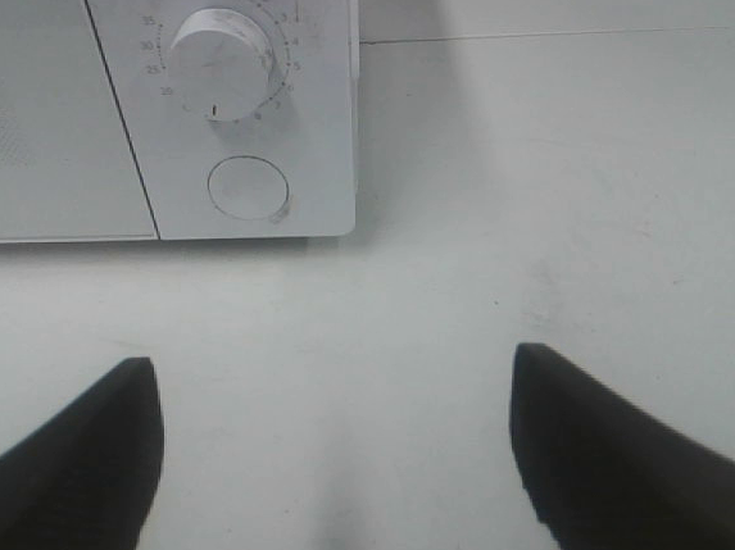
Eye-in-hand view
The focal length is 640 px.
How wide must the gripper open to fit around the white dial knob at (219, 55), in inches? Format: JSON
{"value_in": 1.5}
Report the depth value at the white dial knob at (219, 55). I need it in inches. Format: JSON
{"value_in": 8.8}
